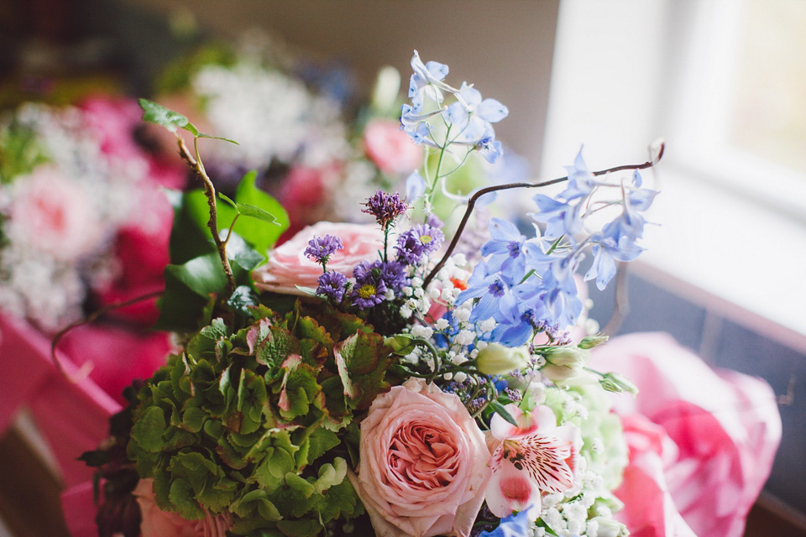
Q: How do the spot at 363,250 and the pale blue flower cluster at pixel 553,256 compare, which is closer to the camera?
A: pale blue flower cluster at pixel 553,256
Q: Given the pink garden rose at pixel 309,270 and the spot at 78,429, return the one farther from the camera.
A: spot at 78,429
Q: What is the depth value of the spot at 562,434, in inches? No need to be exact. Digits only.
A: 23
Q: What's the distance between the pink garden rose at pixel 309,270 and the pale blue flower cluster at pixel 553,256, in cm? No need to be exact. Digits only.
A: 19
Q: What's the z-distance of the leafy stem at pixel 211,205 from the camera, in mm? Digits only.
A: 603
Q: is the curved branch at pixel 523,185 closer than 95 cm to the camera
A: yes
